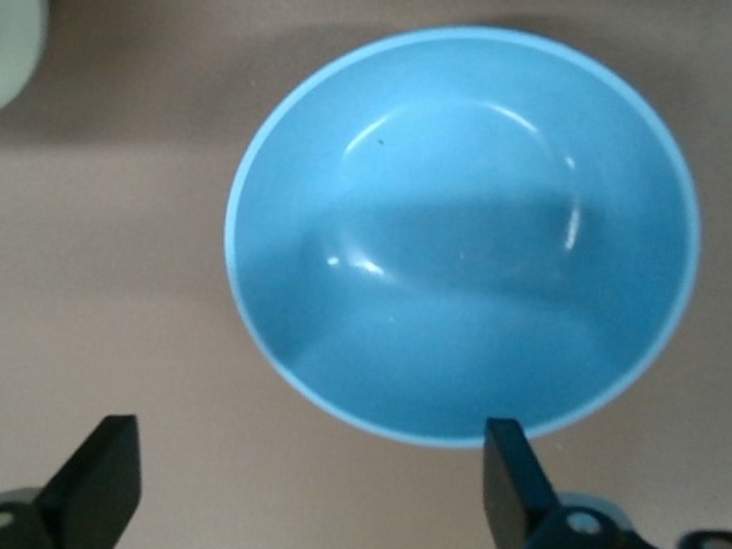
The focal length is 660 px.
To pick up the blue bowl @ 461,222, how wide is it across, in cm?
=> Approximately 14 centimetres.
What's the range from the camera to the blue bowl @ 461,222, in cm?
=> Around 23 centimetres.
